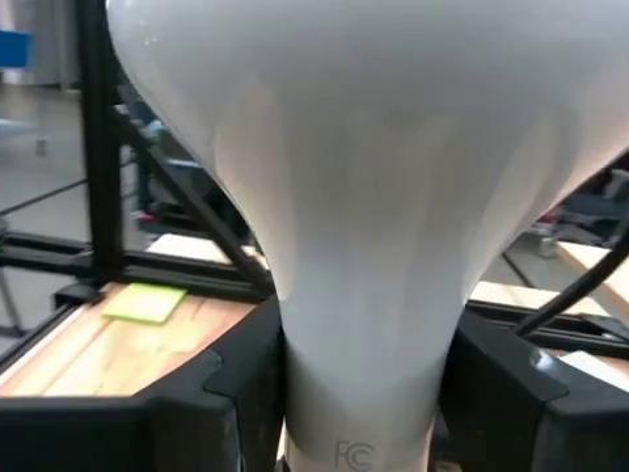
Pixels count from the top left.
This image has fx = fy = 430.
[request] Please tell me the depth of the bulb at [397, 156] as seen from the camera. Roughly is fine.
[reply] 2 in
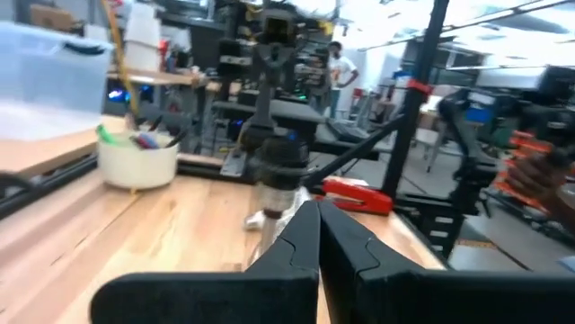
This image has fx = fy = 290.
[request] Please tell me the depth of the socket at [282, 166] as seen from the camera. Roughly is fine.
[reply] 10 in
